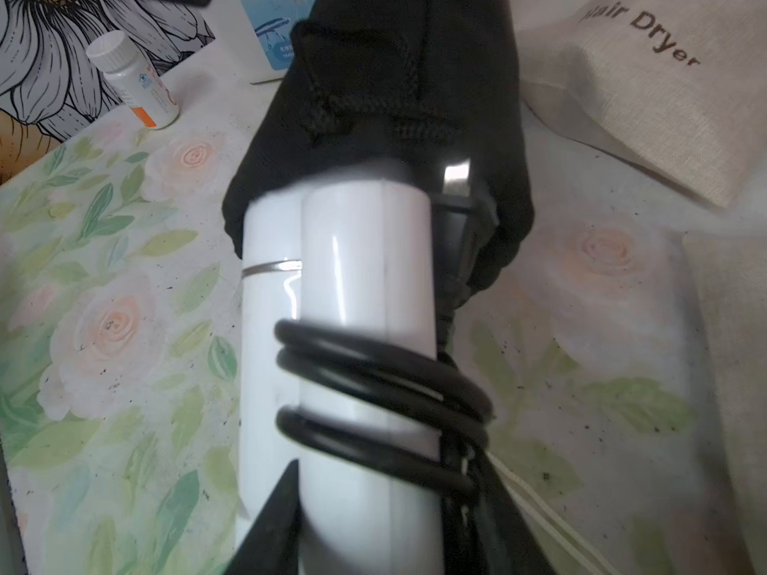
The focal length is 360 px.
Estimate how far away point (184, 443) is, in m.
0.23
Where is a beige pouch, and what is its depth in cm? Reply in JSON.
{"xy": [670, 76], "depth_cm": 22.1}
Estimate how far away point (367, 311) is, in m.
0.08
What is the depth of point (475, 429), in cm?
8.0
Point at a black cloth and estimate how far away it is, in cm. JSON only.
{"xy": [400, 83], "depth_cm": 11.1}
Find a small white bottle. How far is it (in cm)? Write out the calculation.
Location: (116, 55)
Opposite edges: (117, 93), (152, 65)
Size in pixels = √((152 − 117)² + (93 − 65)²) = 45 px
Actual size ≈ 4.2 cm
Depth = focal length × actual size / size in pixels = 360 × 4.2 / 45 = 33.6 cm
